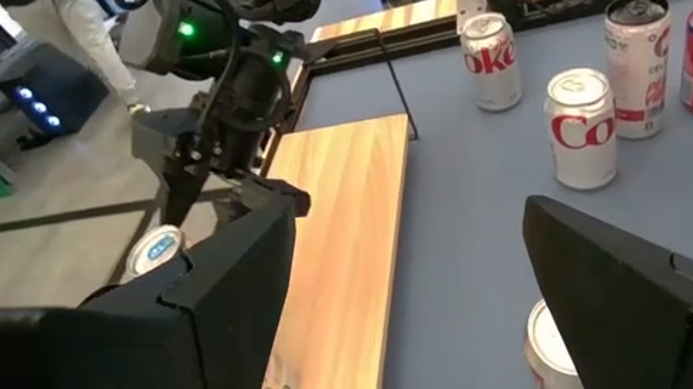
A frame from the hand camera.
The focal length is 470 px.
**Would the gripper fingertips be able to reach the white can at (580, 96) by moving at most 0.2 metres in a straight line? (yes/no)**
No

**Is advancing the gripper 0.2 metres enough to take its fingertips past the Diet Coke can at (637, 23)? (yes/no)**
No

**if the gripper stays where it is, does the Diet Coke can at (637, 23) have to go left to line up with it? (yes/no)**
Yes

